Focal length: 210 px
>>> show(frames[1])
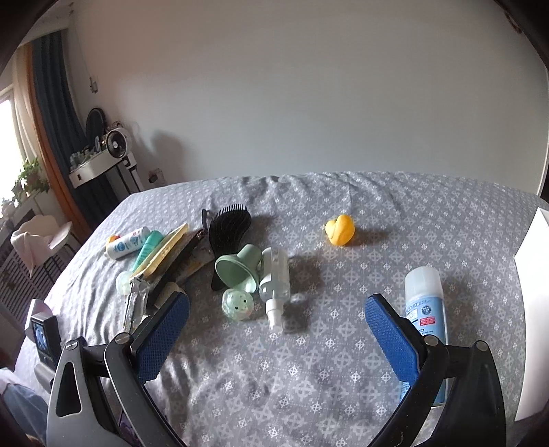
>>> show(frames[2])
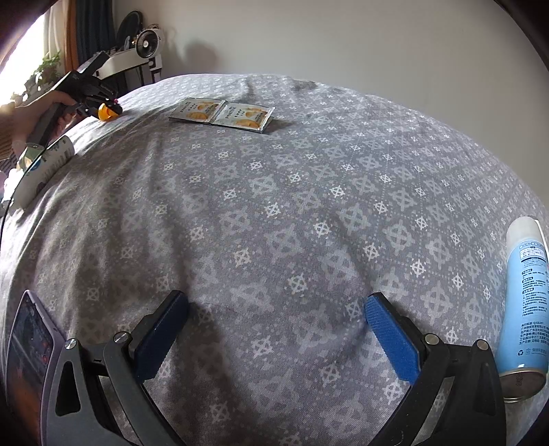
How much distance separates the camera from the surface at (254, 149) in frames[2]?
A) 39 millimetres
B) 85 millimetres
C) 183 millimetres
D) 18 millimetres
C
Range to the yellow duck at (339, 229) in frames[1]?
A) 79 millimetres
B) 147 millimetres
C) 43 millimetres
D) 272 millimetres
D
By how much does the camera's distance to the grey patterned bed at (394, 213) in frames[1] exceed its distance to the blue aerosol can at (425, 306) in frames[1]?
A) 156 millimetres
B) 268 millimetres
A
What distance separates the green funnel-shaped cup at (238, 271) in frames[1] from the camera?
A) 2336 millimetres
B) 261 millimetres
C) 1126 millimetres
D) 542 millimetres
B
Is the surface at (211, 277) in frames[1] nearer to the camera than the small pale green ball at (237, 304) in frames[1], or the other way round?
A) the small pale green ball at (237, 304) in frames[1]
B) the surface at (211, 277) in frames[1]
A
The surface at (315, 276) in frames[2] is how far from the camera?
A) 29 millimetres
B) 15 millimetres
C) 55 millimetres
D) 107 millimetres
D
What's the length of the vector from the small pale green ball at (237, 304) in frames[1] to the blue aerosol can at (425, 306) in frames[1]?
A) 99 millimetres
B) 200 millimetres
B
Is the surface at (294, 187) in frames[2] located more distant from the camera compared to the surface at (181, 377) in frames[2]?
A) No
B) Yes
B
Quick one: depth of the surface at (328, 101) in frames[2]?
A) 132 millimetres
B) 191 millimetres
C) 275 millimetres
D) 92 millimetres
C
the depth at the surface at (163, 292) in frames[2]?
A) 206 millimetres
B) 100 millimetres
B
